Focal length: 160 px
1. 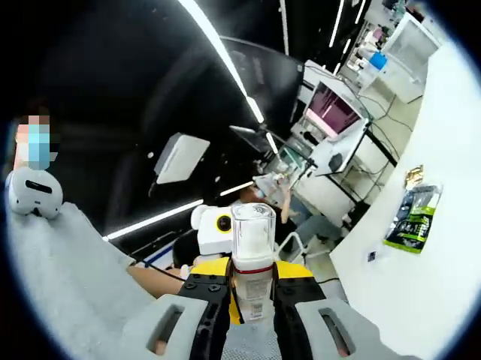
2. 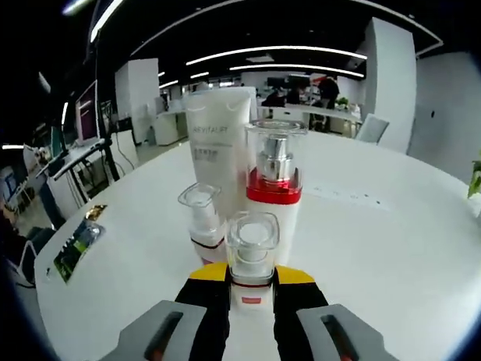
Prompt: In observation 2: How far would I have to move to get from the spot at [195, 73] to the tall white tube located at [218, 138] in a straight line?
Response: Approximately 5.98 m.

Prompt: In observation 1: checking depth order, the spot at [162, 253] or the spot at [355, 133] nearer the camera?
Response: The spot at [355, 133] is closer to the camera.

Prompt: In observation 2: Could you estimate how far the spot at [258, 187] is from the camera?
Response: Maybe 0.11 m.

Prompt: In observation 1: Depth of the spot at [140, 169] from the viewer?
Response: Depth: 2.07 m.

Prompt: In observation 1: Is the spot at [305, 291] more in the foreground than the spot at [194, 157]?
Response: Yep.

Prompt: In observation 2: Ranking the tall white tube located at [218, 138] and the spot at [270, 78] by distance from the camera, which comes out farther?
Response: I think the spot at [270, 78].

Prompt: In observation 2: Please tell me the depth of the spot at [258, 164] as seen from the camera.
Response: It's roughly 0.11 m from the lens.

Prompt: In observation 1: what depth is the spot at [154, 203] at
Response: That's 2.94 m.

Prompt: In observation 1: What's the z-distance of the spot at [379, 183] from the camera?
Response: It's roughly 1.41 m from the lens.

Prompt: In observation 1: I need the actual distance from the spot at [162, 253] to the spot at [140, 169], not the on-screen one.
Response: They're about 3.18 m apart.

